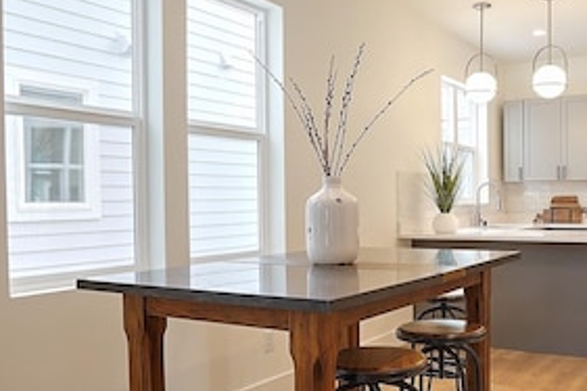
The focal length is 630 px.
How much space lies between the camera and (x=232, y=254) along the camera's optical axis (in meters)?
3.68

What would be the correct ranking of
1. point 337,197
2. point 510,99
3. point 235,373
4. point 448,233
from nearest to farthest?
1. point 337,197
2. point 235,373
3. point 448,233
4. point 510,99

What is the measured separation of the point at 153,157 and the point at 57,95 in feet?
1.68

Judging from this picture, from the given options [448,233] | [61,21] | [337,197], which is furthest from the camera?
[448,233]

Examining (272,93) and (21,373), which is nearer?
(21,373)

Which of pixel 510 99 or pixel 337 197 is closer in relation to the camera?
pixel 337 197

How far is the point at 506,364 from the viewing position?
13.6 feet

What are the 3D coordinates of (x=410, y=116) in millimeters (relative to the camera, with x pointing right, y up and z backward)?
(973, 647, -5075)

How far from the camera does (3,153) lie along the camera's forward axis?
8.43 ft

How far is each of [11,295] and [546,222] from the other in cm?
554

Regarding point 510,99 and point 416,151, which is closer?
point 416,151

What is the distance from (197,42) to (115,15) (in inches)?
19.5

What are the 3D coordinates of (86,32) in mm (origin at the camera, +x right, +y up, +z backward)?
(-871, 708, -2995)

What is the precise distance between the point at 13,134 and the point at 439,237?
10.3ft

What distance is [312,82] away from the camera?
13.4 feet

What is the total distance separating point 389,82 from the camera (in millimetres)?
4825

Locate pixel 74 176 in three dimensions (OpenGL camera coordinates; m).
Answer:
(-0.91, 0.08, -2.92)

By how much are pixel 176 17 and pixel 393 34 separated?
7.10ft

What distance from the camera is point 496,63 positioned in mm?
6852

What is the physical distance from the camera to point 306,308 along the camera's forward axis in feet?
5.35

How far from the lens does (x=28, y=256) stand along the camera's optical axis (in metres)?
2.75

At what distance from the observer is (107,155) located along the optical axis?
306 cm

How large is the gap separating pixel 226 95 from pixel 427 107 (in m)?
2.25
